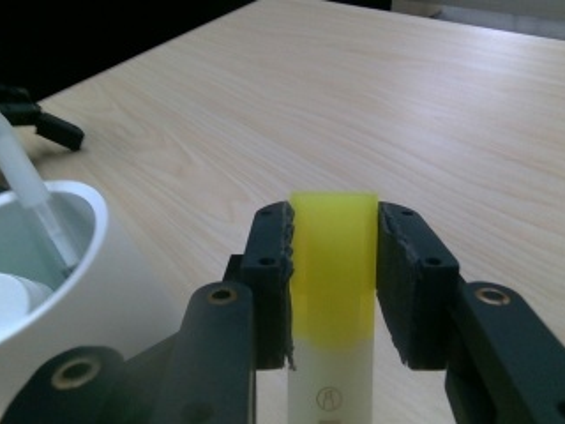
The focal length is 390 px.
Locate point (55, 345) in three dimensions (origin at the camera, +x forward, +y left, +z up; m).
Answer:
(0.132, 0.076, -0.045)

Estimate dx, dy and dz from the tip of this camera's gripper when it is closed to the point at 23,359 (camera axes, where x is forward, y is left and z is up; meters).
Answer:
(0.015, 0.097, -0.041)

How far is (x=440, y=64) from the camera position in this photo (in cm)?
37.6

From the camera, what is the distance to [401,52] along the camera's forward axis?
409mm

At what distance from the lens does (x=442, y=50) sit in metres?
0.397

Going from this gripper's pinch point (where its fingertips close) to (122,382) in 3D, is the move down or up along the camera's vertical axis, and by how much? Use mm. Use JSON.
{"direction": "down", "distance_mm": 19}

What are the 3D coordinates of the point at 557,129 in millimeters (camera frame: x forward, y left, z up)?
(278, -207, 62)

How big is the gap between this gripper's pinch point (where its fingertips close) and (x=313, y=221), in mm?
18

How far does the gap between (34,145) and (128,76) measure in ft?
0.485

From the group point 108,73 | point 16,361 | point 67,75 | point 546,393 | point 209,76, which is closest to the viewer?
point 546,393

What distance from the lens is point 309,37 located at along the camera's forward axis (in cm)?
48.1

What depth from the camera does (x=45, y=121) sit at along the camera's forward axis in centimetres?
36.4

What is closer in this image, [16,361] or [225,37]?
[16,361]

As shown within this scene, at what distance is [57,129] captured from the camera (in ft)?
1.213

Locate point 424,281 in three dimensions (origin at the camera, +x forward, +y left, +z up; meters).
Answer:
(0.071, -0.027, -0.013)

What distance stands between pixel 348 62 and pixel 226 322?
1.323 feet

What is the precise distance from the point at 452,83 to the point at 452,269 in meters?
0.331

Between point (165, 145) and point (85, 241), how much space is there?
7.85 inches

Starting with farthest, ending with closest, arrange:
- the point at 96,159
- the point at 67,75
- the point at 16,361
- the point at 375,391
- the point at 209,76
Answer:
the point at 67,75 > the point at 209,76 > the point at 96,159 > the point at 375,391 > the point at 16,361

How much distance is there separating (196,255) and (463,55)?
33.0 cm

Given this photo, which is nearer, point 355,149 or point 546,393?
point 546,393

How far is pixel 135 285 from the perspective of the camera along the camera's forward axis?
0.163 metres

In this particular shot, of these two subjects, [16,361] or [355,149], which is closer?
[16,361]

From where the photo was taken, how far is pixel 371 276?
96mm

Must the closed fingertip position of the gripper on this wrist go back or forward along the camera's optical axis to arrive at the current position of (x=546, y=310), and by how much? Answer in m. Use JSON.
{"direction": "forward", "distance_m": 0.074}

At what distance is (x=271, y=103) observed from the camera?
0.384 m
